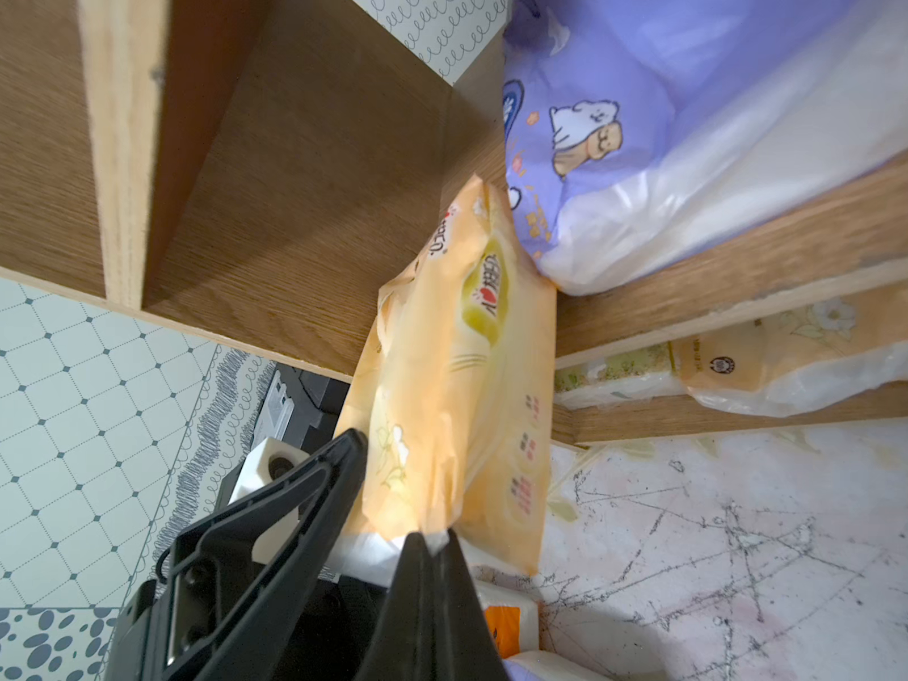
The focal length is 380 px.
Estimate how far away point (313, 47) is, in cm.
24.8
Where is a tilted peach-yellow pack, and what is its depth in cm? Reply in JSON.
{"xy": [453, 384], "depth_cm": 10.5}
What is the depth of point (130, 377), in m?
0.48
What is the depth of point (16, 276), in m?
0.14
